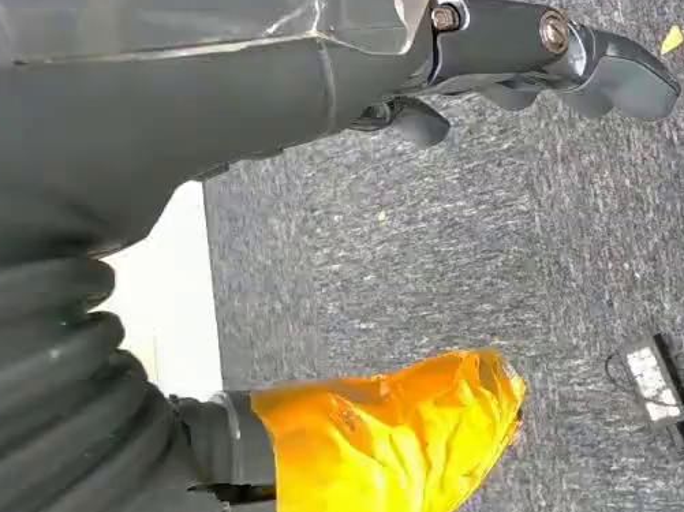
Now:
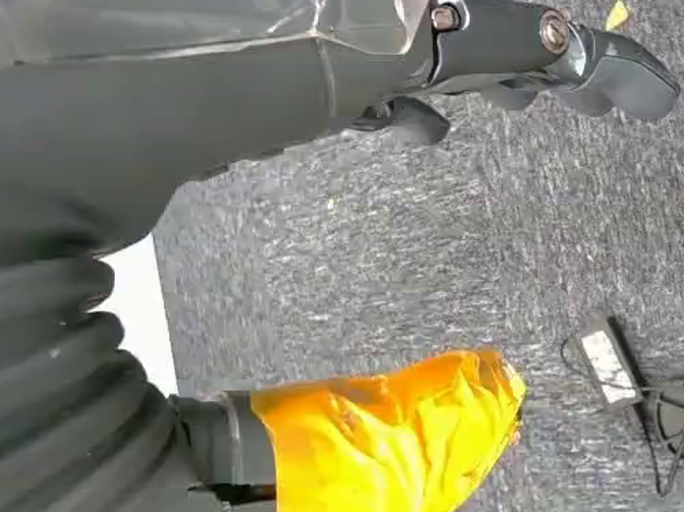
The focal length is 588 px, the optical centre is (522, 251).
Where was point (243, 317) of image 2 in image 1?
[291, 323]
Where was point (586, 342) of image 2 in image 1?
[631, 358]
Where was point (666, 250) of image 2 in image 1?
out of view
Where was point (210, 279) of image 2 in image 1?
[261, 284]
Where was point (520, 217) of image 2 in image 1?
[569, 234]
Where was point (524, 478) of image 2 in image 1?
[563, 494]
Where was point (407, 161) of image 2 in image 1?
[459, 176]
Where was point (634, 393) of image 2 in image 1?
[678, 412]
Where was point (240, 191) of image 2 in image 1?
[295, 201]
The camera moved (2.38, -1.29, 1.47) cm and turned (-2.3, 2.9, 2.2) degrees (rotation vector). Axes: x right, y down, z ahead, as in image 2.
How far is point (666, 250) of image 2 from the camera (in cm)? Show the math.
Same point in image 1: out of view, so can't triangulate
Estimated depth ≈ 69.4 cm
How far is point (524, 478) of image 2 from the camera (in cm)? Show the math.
Same point in image 1: (563, 494)
Lens distortion: small
With the camera's turn undone = (563, 494) rotated by (2.3, -2.9, -2.2) degrees = (541, 465)
Parallax in x = 541 − 524 = 17 px
Pixels from centre = 541 − 522 = 19 px
Depth = (focal length × move right − pixels from centre × move ahead) / parallax = (588 × 2.38 − 19 × 1.47) / 17 = (1399.44 − 27.93) / 17 = 1371.51 / 17 = 80.7 cm
